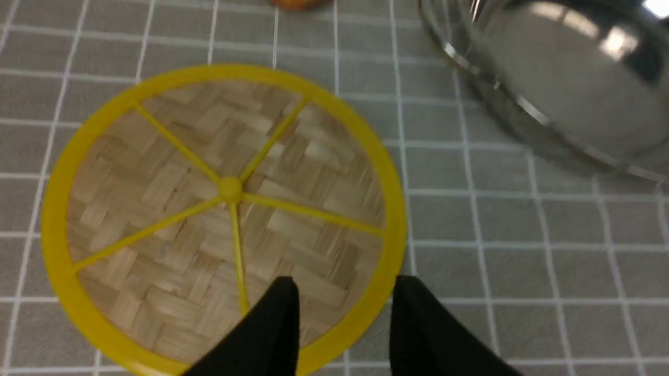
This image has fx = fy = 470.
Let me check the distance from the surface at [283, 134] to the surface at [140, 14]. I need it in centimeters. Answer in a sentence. The 3D distance between the surface at [283, 134] and the surface at [140, 14] comes to 15.8 cm.
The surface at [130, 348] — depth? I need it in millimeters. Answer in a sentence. The range from the camera to the surface at [130, 348] is 251 mm.
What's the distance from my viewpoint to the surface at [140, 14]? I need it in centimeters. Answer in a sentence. The surface at [140, 14] appears at a camera distance of 35.7 cm.
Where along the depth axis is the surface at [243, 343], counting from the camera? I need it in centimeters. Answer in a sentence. Relative to the camera, the surface at [243, 343] sits at a depth of 8.3 cm.
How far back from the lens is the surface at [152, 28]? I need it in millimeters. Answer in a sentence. The camera is separated from the surface at [152, 28] by 354 mm.
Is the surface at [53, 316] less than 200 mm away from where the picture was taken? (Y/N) N.
